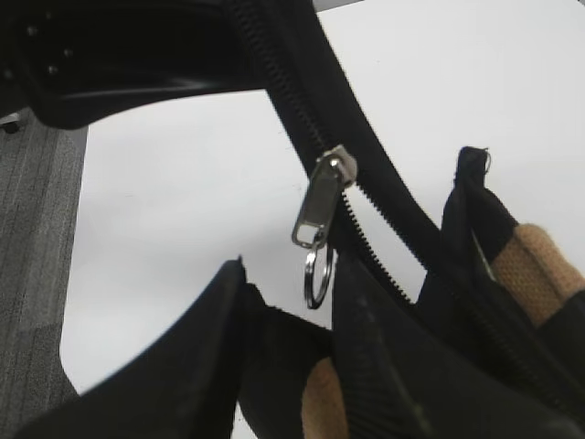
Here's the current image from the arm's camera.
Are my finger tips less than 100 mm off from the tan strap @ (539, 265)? Yes.
